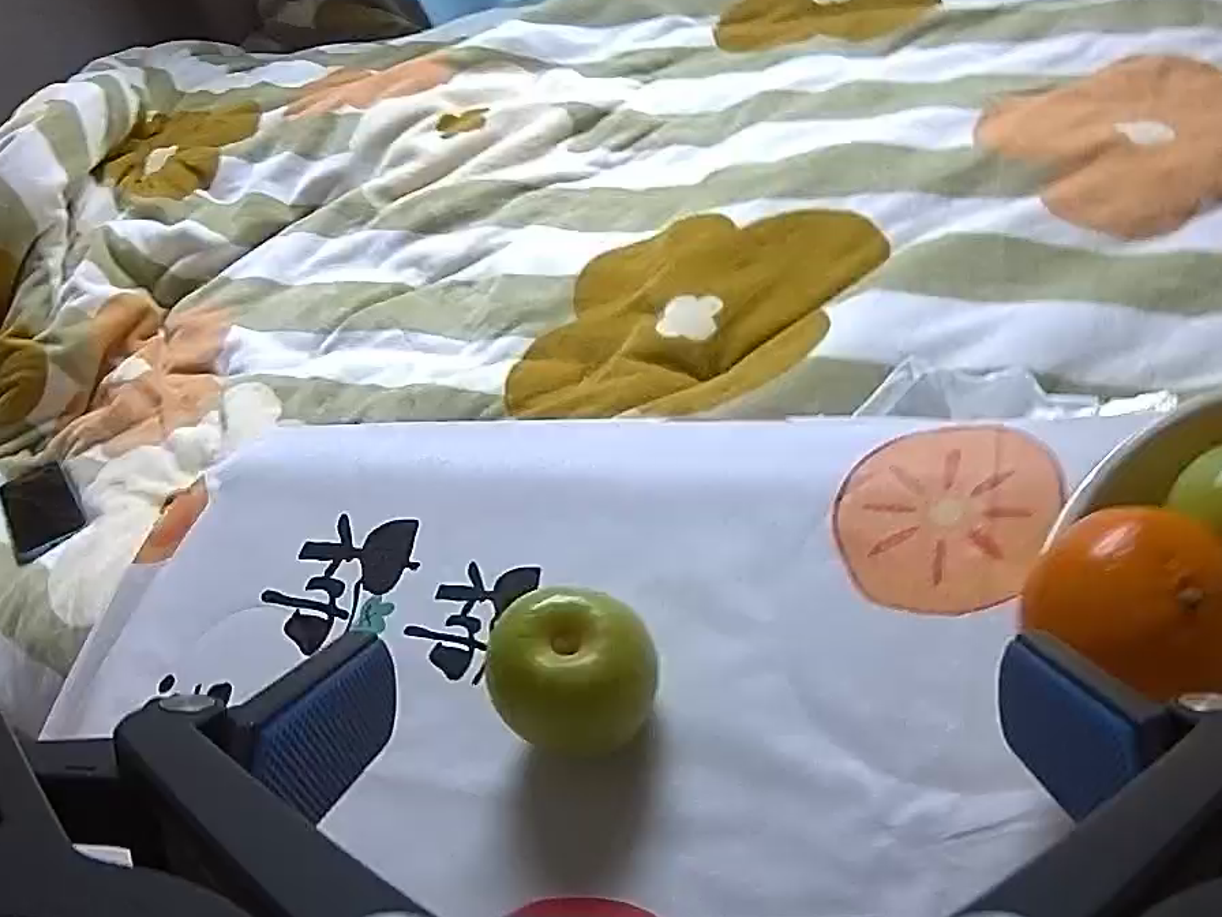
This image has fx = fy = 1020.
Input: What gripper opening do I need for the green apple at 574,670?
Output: The green apple at 574,670: about 50 mm.
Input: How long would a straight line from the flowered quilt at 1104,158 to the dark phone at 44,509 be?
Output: My estimate is 996 mm.
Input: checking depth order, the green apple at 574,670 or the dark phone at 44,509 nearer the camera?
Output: That would be the green apple.
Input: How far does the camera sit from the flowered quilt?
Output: It's roughly 763 mm from the lens.
